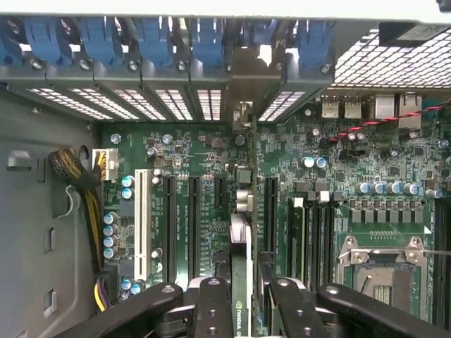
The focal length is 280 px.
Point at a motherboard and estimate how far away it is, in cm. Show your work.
Location: (340, 208)
Edge pixels: (103, 194), (435, 216)
Apparent size = √((435 − 103)² + (216 − 194)²) = 333 px
True size ≈ 27.5 cm
Depth = focal length × true size ÷ apparent size = 280 × 27.5 ÷ 333 = 23.1 cm
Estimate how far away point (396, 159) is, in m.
0.229
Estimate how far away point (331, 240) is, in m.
0.225
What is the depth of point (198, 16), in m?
0.077
